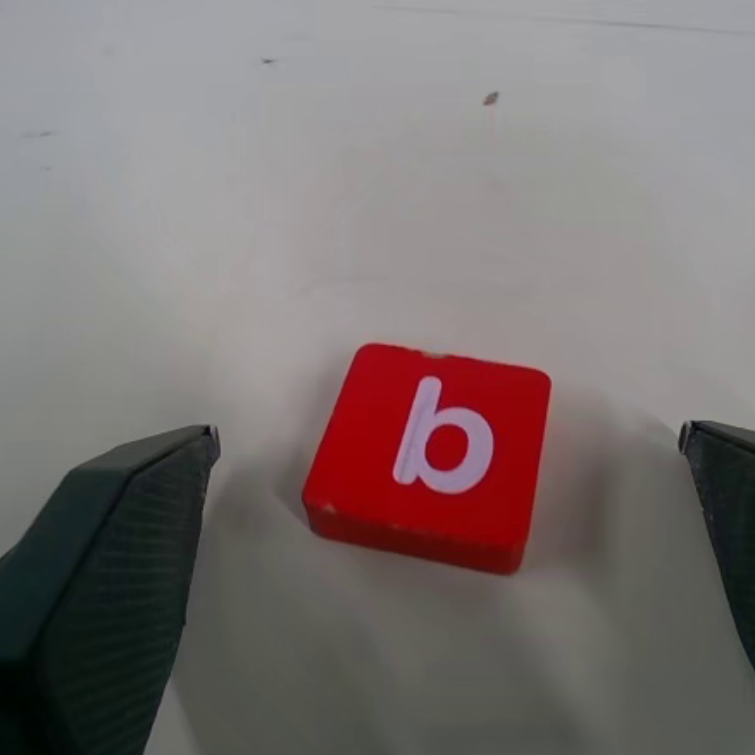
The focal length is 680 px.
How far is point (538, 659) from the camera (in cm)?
9.2
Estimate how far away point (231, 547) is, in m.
0.102
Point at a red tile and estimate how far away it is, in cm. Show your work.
Pixel: (423, 473)
Opposite edges: (325, 433), (537, 475)
Apparent size = √((537 − 325)² + (475 − 433)²) = 216 px
Physical size ≈ 3.1 cm
Distance from the camera = focal length × physical size / apparent size = 680 × 3.1 / 216 = 9.8 cm
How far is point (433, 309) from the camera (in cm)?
12.7
